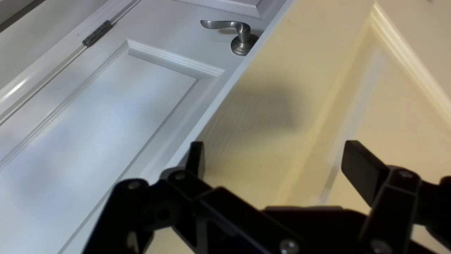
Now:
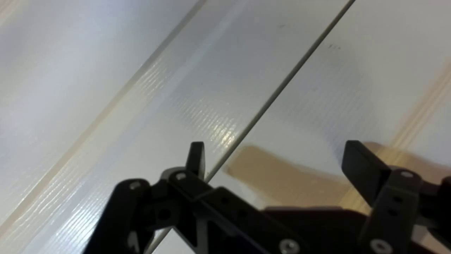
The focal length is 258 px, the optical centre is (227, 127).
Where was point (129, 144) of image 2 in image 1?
hidden
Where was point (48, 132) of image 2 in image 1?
[95, 185]
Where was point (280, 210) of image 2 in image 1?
on the gripper
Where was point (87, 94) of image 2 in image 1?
[116, 164]
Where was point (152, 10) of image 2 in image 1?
[148, 119]
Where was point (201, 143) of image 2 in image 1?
on the gripper
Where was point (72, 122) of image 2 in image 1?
[110, 178]
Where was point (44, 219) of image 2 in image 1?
hidden
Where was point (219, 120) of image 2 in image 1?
hidden
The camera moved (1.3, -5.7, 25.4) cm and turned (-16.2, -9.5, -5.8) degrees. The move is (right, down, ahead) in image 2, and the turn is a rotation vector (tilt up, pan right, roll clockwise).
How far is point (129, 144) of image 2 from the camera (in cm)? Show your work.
In image 1: hidden, so can't triangulate
Depth by eye: about 21.2 cm
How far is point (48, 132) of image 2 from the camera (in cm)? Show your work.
In image 1: (95, 185)
Lens distortion: small
Without the rotation = (95, 185) rotated by (16.2, 9.5, 5.8) degrees = (146, 99)
Parallax in x = 146 - 48 = 98 px
Pixels from centre = 146 - 227 = -81 px
Depth = (focal length * move right - pixels from centre * move ahead) / parallax = (258 * 1.3 - (-81) * 25.4) / 98 = (335.4 - (-2057.4)) / 98 = 2392.8 / 98 = 24.4 cm
